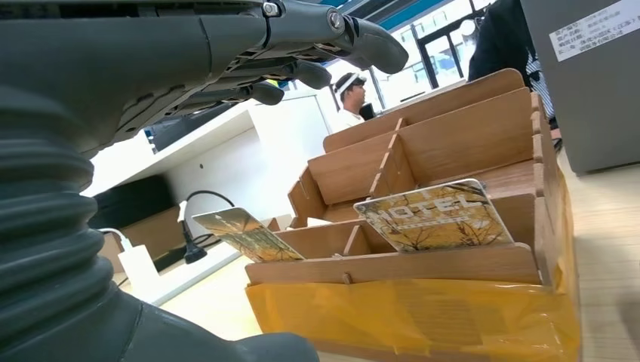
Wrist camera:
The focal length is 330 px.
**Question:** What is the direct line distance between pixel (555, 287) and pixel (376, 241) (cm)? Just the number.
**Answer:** 9.8

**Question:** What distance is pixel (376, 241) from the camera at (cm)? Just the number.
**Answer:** 20.8

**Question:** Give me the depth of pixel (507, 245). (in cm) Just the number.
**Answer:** 13.5

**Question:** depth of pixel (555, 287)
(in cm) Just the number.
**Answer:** 13.0

